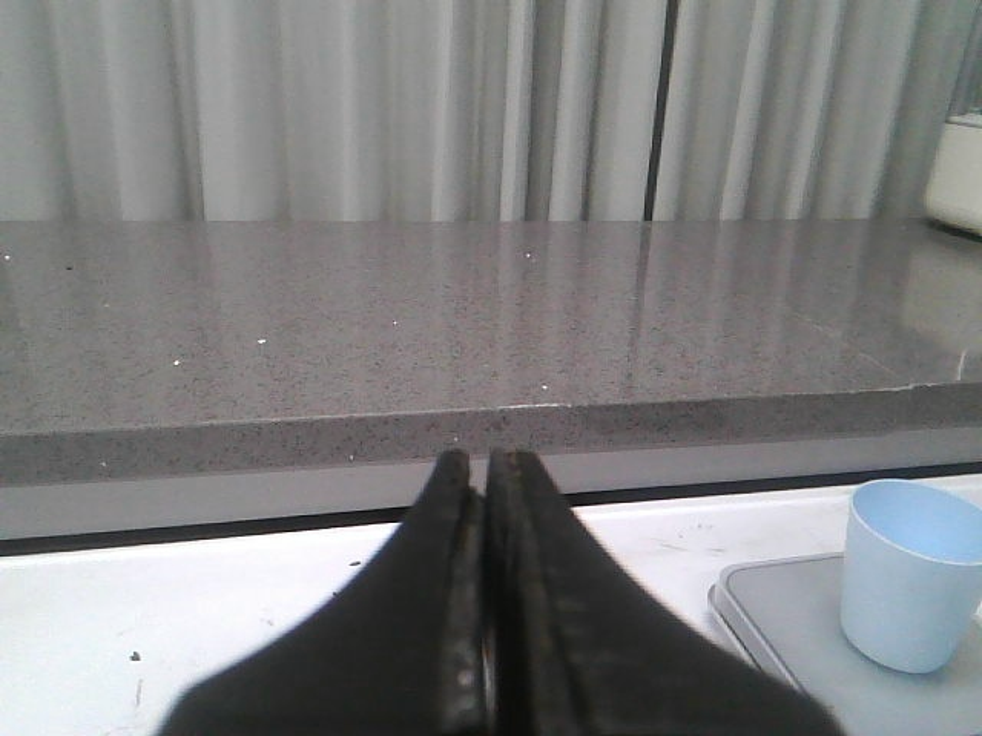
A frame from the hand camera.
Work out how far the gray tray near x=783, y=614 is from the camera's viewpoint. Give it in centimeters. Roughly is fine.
Somewhere near 45 cm.
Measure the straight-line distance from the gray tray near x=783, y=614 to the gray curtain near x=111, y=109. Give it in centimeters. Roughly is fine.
It comes to 99 cm.
